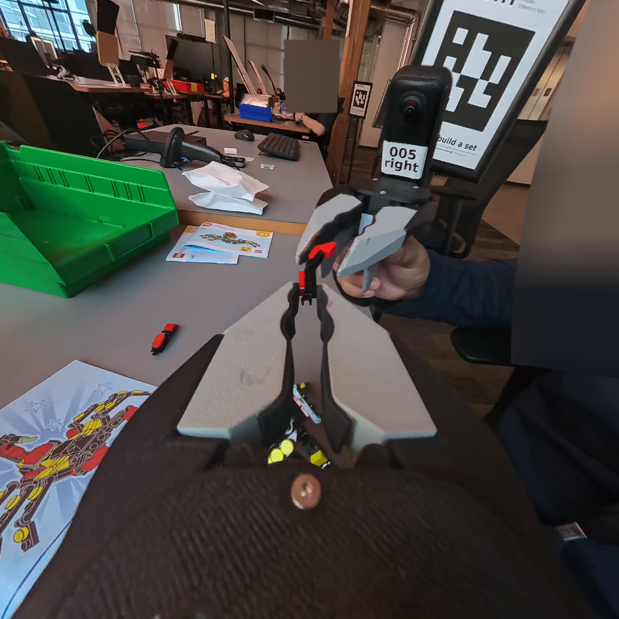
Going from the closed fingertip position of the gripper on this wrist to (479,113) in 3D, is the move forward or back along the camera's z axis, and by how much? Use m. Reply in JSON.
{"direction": "forward", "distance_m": 0.387}

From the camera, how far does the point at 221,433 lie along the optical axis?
0.209 ft

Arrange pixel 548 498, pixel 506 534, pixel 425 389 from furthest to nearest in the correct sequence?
pixel 548 498 → pixel 425 389 → pixel 506 534

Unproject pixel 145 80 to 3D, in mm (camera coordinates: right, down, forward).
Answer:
(-2054, -2865, 3253)

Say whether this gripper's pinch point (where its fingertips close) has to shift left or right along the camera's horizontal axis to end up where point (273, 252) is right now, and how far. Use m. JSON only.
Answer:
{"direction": "left", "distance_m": 0.062}

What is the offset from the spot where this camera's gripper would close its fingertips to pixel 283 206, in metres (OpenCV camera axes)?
(-0.056, -0.209, 0.413)

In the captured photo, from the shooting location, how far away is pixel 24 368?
0.226m

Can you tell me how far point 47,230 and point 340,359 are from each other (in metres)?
0.551

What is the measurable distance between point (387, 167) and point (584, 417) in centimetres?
25.9

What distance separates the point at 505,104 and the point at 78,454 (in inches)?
32.57

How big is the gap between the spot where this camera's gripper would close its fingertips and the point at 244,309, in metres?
0.189

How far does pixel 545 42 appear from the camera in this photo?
18.32 inches

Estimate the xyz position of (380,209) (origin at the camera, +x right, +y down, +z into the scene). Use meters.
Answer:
(0.056, -0.079, 0.206)

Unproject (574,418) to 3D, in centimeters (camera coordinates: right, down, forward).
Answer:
(20.3, 8.3, 19.8)

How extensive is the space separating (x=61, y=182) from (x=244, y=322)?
548 millimetres

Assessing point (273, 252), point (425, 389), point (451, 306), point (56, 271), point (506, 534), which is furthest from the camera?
point (273, 252)

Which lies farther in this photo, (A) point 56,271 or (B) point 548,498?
(A) point 56,271

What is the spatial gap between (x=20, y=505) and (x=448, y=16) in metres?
0.827

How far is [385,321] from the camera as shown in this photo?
4.946 feet

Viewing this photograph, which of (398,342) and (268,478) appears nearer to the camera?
(268,478)

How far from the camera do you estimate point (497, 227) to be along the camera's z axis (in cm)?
326.3

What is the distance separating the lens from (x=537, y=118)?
12.721ft

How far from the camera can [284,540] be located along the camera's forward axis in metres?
0.044

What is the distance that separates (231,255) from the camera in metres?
0.418

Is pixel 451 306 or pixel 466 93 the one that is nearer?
pixel 451 306

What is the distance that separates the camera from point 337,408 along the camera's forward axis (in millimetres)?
70

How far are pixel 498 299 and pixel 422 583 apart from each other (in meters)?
0.381
